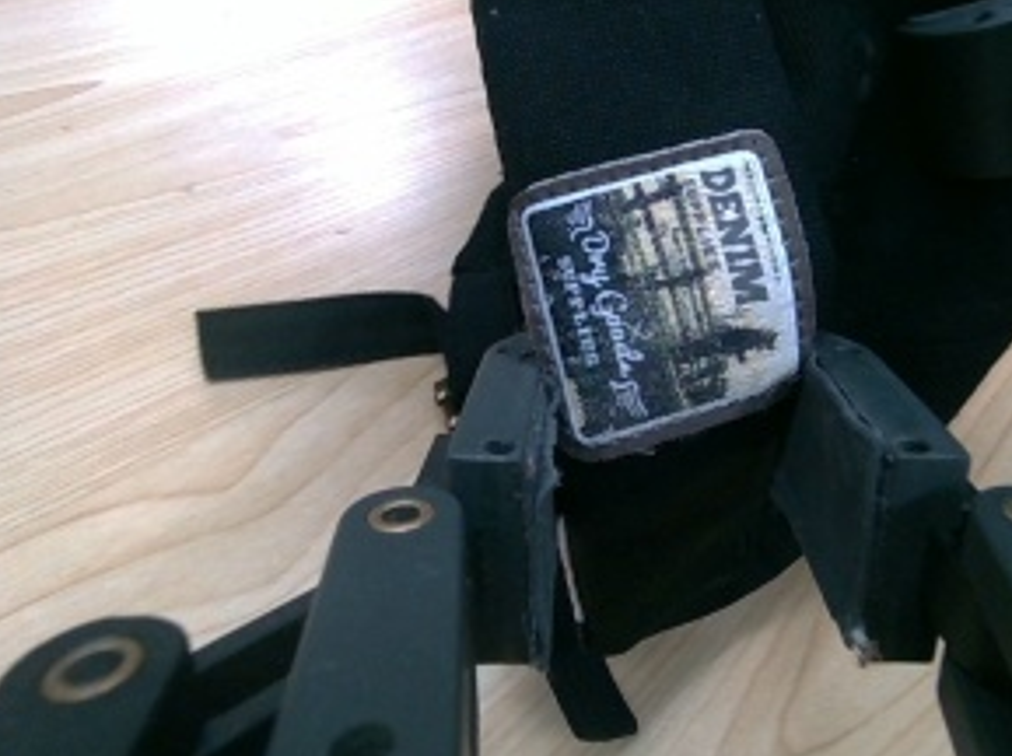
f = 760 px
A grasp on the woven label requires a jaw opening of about 2.9 centimetres.
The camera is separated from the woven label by 7.6 centimetres.
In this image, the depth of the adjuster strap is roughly 19.1 centimetres.
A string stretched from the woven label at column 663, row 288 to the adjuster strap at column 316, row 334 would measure 13.8 centimetres.
